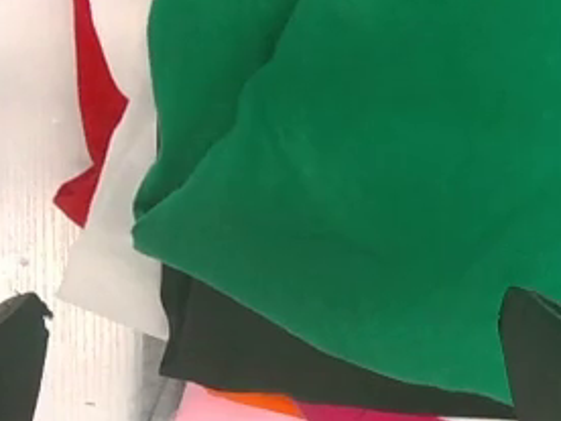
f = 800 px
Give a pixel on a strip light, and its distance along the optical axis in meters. not visible
Give a pixel on the black shirt, and its distance along the optical axis in meters. (257, 363), 0.271m
